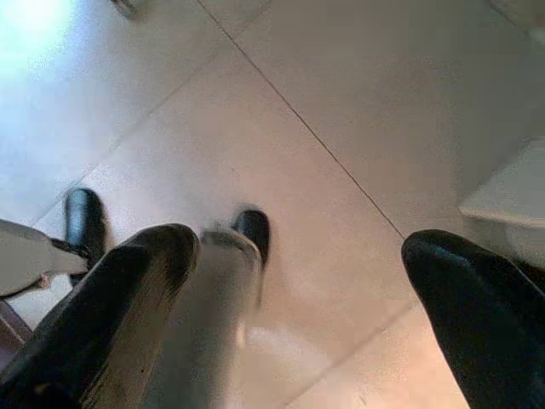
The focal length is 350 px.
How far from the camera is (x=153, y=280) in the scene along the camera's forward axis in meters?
0.07

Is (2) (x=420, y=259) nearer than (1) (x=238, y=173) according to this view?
Yes

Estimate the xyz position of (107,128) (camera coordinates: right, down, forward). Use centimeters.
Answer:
(-30.0, -13.4, 62.5)

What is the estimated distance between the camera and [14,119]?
632 millimetres

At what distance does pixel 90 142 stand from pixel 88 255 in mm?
205

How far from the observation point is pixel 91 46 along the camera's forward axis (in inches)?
24.25

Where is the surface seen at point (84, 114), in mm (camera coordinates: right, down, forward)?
(-342, -159, 625)

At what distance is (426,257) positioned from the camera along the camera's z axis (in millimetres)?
90

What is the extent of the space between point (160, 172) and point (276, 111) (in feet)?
0.78

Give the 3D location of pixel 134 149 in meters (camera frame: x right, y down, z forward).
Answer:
(-0.251, -0.095, 0.626)

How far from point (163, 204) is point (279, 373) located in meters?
0.39

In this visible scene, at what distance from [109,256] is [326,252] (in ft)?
1.88

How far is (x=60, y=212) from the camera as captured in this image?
0.64 m

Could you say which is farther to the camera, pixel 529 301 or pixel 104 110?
pixel 104 110

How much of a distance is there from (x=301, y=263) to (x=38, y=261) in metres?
0.40

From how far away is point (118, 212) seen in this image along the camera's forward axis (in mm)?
635

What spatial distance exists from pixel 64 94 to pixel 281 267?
50.9cm

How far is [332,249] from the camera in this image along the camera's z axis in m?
0.62

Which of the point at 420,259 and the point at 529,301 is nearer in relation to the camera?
the point at 529,301

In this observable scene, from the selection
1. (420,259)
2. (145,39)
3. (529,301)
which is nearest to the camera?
(529,301)

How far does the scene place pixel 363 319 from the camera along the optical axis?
63.2 centimetres

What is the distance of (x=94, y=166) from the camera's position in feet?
2.07

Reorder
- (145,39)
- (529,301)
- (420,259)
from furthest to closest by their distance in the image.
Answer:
(145,39) → (420,259) → (529,301)
